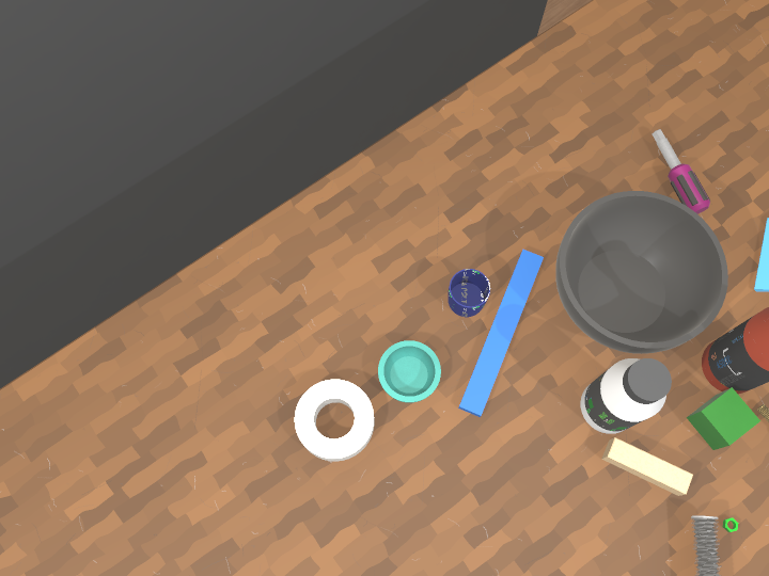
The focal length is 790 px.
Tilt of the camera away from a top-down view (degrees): 18
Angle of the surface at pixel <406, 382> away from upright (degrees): 90
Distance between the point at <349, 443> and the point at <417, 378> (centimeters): 7.9
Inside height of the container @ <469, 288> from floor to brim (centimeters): 3.0
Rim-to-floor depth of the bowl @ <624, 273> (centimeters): 6.0
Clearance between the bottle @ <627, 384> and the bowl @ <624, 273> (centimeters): 1.2
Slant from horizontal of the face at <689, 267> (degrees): 63
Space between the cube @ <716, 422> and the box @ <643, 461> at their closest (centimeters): 3.2
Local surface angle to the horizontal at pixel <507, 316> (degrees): 0
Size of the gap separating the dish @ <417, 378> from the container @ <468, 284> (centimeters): 4.0
